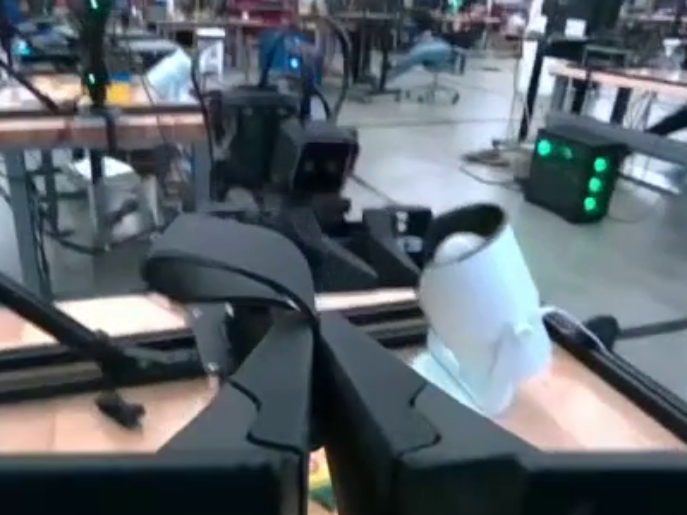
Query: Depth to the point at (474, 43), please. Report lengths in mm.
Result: ~5277 millimeters
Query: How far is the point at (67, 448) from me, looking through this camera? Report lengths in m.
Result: ~0.472 meters
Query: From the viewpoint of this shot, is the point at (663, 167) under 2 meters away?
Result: No
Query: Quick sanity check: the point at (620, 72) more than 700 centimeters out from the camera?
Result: No
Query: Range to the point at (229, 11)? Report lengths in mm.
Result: ~4530 millimeters
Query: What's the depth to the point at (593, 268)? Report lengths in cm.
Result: ~292.3 centimeters
